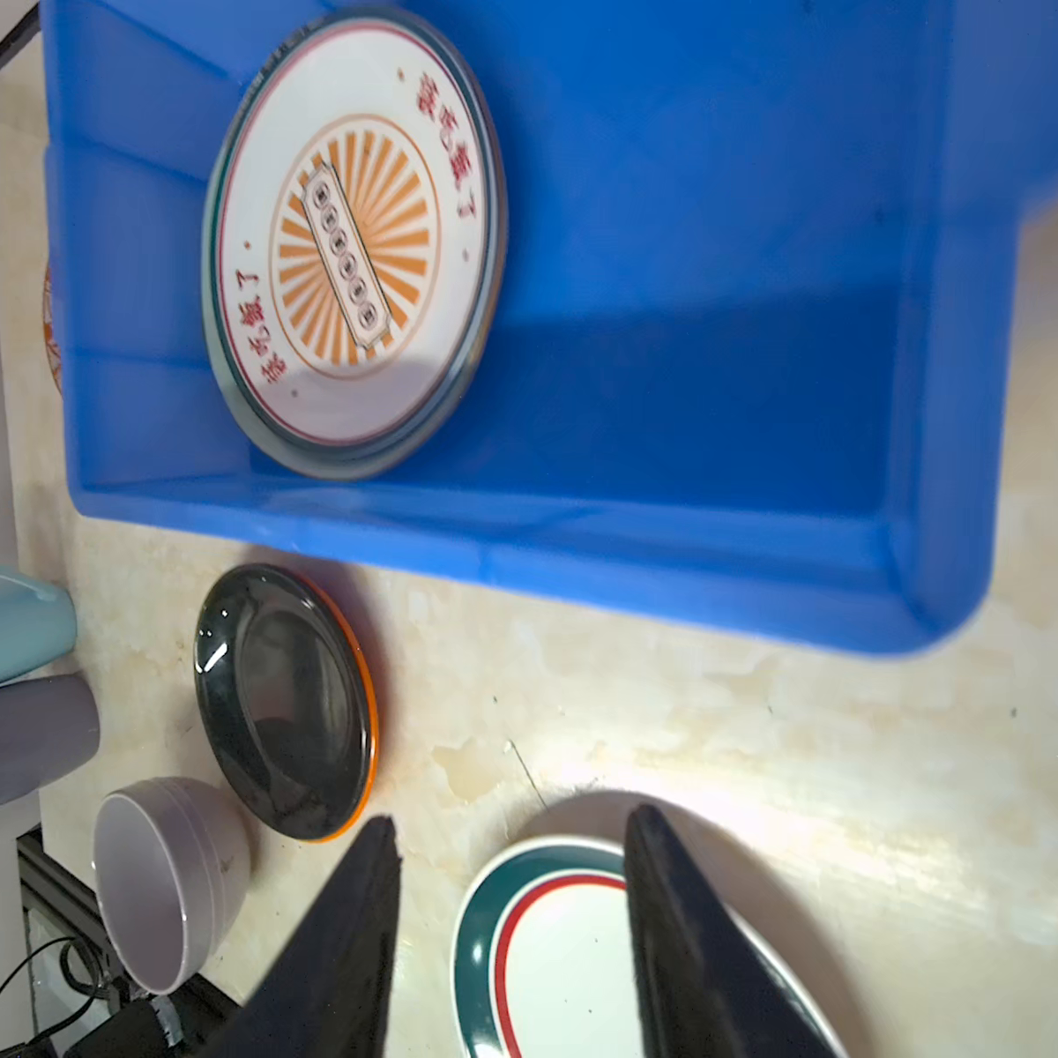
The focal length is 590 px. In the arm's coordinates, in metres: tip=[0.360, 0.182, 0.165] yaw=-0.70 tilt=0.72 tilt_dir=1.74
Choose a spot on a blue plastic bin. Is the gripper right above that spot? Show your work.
Blue plastic bin: at (718, 443)
Where the gripper would land: (732, 636)
Error right in the picture ~ -0.004 m
Error up in the picture ~ 0.068 m
Picture right, in the arm's axes = (cos(yaw), sin(yaw)) = (cos(-0.70), sin(-0.70)) = (0.765, -0.644)
Picture up, in the arm's axes = (-sin(yaw), cos(yaw)) = (0.644, 0.765)
Move = error right * picture right + error up * picture up = -0.004 * (0.765, -0.644) + 0.068 * (0.644, 0.765) = (0.041, 0.055) m
Goal = tip + move = (0.360, 0.182) + (0.041, 0.055) = (0.401, 0.237) m
Distance to move = sqrt(0.041**2 + 0.055**2) = 0.069 m
Lined up (within 0.02 m)? 0.069 >= 0.02, so no
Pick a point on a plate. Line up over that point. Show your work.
Plate: at (353, 204)
Where the gripper would land: (732, 636)
Error right in the picture ~ -0.166 m
Error up in the picture ~ 0.180 m
Picture right, in the arm's axes = (cos(yaw), sin(yaw)) = (cos(-0.70), sin(-0.70)) = (0.765, -0.644)
Picture up, in the arm's axes = (-sin(yaw), cos(yaw)) = (0.644, 0.765)
Move = error right * picture right + error up * picture up = -0.166 * (0.765, -0.644) + 0.180 * (0.644, 0.765) = (-0.011, 0.245) m
Goal = tip + move = (0.360, 0.182) + (-0.011, 0.245) = (0.349, 0.427) m
Distance to move = sqrt((-0.011)**2 + 0.245**2) = 0.245 m
Lined up before the move (within 0.02 m)? 0.245 >= 0.02, so no
